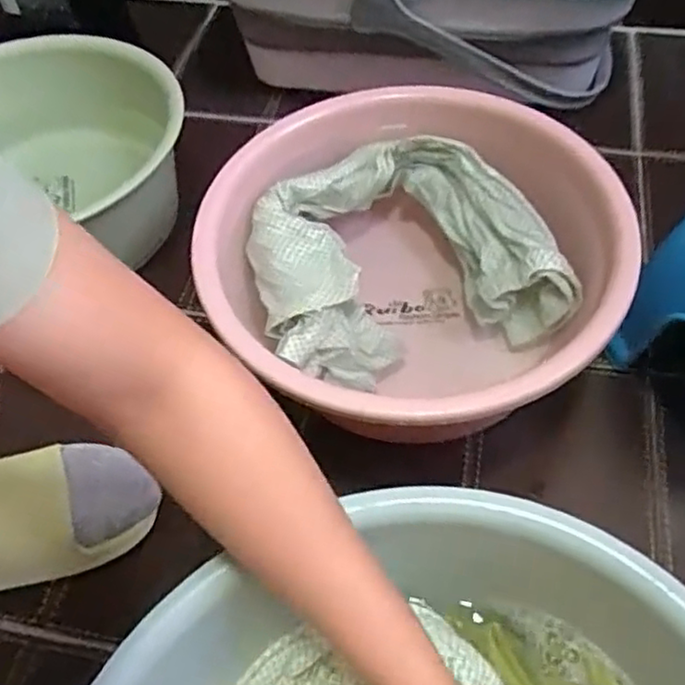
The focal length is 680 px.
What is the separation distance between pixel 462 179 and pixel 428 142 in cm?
4.6

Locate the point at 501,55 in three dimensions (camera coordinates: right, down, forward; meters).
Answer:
(0.180, -0.324, 0.743)

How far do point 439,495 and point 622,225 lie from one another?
10.21 inches

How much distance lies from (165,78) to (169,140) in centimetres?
7.4

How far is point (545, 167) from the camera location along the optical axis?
1.836ft

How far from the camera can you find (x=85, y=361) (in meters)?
0.294

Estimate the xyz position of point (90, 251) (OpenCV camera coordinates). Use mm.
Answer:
(-105, -38, 291)

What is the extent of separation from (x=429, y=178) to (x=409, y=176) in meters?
0.019

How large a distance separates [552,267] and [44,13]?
2.471 feet

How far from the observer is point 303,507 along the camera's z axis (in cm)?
33.0

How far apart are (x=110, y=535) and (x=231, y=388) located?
288 mm

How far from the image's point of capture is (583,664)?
0.424 meters

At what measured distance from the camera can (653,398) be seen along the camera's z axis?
23.84 inches

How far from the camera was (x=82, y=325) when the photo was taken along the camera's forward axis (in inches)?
11.17

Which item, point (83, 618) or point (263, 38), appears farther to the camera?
point (263, 38)

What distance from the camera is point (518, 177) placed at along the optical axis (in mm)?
583

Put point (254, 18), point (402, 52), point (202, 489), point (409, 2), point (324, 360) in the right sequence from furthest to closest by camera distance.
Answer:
point (254, 18)
point (402, 52)
point (409, 2)
point (324, 360)
point (202, 489)

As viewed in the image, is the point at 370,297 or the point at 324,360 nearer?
the point at 324,360

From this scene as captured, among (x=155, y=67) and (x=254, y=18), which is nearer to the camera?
(x=155, y=67)

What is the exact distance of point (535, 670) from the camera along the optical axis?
0.430 meters

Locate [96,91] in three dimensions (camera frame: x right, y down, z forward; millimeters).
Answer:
(-276, -285, 778)

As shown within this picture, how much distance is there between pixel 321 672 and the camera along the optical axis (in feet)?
1.385

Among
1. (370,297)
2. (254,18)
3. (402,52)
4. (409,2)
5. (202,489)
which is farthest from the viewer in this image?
(254,18)
